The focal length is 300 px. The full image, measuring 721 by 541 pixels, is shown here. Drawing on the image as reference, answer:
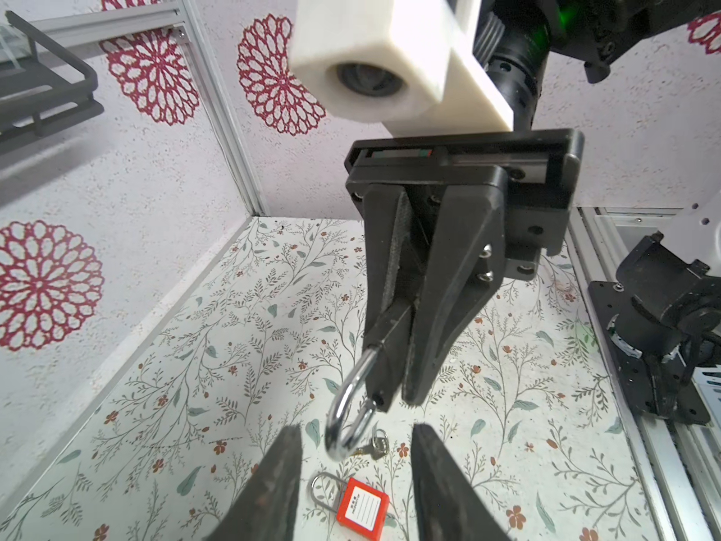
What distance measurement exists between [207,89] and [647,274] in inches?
32.17

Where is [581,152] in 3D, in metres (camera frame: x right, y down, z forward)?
(0.079, -0.040, 0.110)

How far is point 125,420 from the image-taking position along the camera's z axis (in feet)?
1.44

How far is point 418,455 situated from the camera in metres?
0.09

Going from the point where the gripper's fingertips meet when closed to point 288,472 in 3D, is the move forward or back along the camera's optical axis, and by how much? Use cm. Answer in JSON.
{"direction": "back", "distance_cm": 1.7}

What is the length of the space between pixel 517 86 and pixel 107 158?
24.16 inches

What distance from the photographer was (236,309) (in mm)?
568

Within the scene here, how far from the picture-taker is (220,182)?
0.74m

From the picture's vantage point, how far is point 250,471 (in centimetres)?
37.1

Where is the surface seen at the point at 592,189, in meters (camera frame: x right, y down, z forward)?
(0.459, -0.151, 0.607)

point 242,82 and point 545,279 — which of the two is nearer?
point 545,279

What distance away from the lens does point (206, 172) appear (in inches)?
27.48

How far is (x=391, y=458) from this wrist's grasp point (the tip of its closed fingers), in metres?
0.31

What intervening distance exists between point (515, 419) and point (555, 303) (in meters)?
0.20

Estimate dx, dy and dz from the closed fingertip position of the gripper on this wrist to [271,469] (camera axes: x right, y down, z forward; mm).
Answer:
(-19, -4, -20)

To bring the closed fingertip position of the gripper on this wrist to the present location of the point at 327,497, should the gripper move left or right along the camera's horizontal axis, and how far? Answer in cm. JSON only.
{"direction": "left", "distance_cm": 3.5}

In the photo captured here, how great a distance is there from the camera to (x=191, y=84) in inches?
25.00

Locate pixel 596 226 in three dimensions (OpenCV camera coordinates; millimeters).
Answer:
(453, -80, 588)

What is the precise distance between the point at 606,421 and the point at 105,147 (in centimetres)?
80.1

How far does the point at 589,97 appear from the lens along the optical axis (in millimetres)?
517

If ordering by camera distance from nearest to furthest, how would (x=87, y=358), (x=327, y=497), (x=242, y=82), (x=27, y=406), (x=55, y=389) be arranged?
(x=327, y=497)
(x=27, y=406)
(x=55, y=389)
(x=87, y=358)
(x=242, y=82)

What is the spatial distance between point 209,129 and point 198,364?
0.50 meters

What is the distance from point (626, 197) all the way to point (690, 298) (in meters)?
0.38

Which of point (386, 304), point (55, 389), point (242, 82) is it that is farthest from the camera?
point (242, 82)

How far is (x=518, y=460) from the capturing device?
0.34m

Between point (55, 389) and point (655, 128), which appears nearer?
point (55, 389)

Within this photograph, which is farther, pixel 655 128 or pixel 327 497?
pixel 655 128
